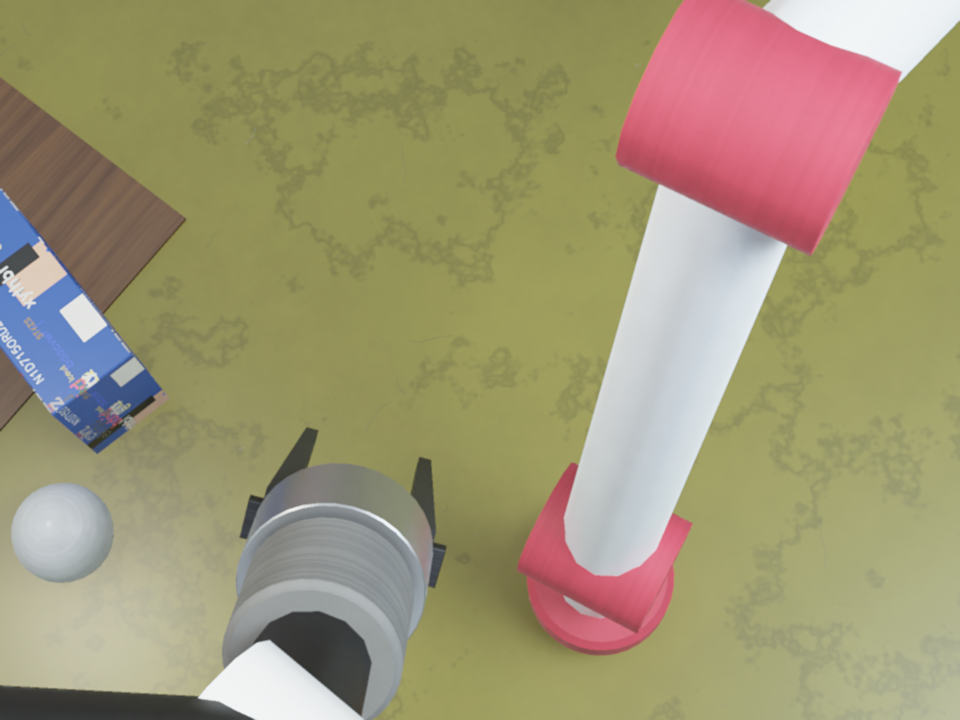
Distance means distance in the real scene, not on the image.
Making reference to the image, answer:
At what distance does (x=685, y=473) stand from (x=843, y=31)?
262 millimetres

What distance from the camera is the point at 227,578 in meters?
0.972

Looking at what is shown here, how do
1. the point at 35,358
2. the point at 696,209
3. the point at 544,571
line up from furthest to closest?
the point at 35,358 > the point at 544,571 > the point at 696,209

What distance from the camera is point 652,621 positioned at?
3.022 ft

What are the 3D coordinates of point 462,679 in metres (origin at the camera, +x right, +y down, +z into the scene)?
(-0.010, 0.181, 0.950)

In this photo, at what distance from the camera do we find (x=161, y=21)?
107.6 cm

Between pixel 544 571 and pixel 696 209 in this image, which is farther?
pixel 544 571

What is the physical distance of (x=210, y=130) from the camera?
1053 millimetres

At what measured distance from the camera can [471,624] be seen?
95.9cm

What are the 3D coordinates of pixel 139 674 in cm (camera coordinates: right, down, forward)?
(-19.5, 18.0, 95.9)

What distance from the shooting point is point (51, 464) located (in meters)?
0.996

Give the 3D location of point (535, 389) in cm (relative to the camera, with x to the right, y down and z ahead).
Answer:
(3.3, 1.8, 99.6)

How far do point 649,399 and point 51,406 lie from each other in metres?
0.392

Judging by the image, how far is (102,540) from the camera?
0.942 m

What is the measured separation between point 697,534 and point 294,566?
0.366 metres

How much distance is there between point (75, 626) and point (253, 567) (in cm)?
32.3

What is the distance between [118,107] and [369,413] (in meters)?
0.259

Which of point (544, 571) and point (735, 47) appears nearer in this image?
point (735, 47)

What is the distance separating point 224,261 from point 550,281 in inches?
7.88

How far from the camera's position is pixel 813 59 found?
1.637 feet

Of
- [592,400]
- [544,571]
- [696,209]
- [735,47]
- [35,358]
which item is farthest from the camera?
[592,400]

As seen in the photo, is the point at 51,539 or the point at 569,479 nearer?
the point at 569,479

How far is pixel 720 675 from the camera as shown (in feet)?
3.099
